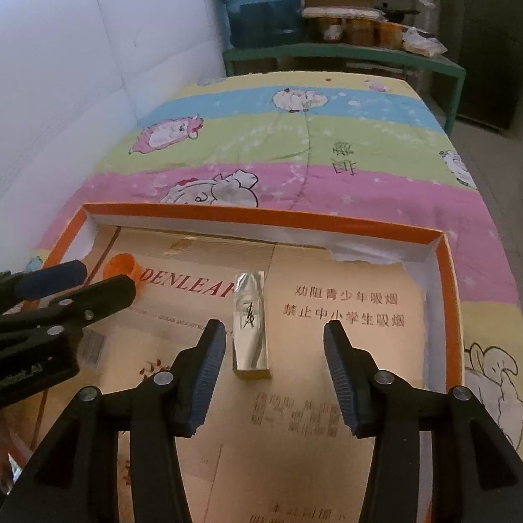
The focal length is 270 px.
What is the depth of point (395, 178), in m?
0.226
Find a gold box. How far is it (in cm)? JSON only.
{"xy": [251, 323], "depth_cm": 13.5}
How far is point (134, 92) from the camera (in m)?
0.374
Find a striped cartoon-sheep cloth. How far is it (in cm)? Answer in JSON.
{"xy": [307, 143], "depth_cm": 26.8}
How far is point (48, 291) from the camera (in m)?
0.130
